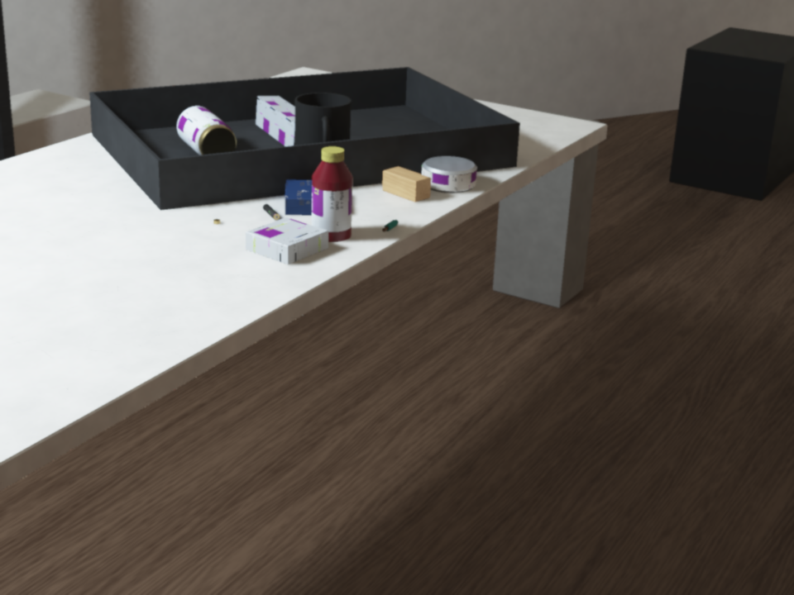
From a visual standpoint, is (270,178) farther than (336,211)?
Yes

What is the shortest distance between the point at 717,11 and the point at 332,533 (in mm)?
4087

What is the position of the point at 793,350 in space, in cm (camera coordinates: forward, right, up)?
(359.0, 114.3, -15.4)

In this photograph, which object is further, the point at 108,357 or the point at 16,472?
the point at 108,357

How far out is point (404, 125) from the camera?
2237 mm

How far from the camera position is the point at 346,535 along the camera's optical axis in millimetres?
2667

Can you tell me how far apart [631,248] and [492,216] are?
1.747 feet

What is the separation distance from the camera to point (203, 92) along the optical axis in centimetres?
217.2

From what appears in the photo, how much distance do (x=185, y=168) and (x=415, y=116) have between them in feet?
2.06

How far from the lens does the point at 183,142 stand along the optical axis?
2089mm

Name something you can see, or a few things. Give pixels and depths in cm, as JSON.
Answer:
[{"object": "jar", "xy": [205, 131], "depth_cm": 196.1}, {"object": "box", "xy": [287, 240], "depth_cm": 163.0}]

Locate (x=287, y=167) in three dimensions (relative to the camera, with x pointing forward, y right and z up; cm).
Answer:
(185.8, -16.3, 19.4)

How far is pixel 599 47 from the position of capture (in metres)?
5.65

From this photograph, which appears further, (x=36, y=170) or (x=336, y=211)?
(x=36, y=170)

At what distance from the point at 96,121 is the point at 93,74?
8.597 feet

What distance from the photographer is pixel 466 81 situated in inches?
211.41

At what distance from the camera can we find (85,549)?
2583 millimetres

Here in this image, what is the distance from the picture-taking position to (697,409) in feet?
10.64
